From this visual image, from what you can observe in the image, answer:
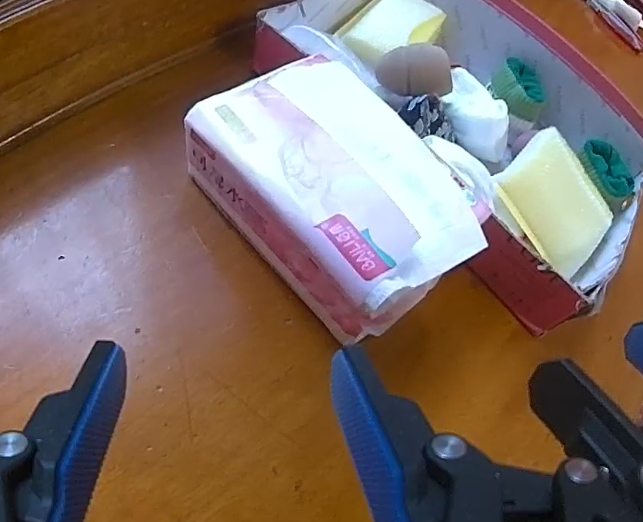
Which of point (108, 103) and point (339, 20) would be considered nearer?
point (108, 103)

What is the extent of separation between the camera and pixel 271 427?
21.4cm

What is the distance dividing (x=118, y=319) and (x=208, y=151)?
95 mm

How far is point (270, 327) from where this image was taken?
23.7 cm

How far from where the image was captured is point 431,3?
354 millimetres

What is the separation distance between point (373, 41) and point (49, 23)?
0.23m

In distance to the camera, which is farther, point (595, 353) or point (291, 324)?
point (595, 353)

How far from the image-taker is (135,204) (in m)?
0.25

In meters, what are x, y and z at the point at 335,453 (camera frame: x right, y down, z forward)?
(0.010, 0.093, 0.216)

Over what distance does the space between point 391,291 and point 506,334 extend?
0.13 metres

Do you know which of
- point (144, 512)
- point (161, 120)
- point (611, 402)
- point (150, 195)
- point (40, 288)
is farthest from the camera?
point (161, 120)

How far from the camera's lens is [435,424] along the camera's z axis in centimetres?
23.5

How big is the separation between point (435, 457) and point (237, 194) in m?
0.17

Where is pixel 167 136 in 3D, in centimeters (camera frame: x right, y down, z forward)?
(-9.5, -7.8, 27.5)

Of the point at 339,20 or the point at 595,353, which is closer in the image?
the point at 595,353

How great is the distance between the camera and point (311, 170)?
20.0cm

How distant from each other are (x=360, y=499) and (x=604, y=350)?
0.21 meters

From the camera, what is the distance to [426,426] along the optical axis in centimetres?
8.8

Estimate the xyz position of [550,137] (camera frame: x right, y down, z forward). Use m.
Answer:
(0.155, -0.077, 0.279)

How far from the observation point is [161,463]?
7.53 inches

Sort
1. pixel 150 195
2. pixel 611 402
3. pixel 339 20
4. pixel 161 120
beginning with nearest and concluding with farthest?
pixel 611 402
pixel 150 195
pixel 161 120
pixel 339 20

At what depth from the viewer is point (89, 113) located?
269 mm
